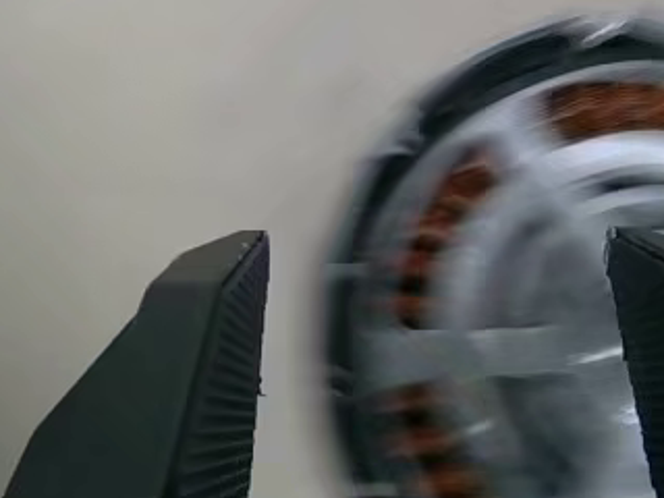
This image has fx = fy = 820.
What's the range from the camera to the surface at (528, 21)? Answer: ~13.3 cm
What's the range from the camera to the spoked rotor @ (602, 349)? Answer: ~11.4 cm
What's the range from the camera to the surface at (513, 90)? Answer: ~12.0 cm
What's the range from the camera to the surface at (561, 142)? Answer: ~11.9 cm
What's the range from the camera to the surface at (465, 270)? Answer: ~11.9 cm
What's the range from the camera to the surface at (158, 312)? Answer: ~7.8 cm
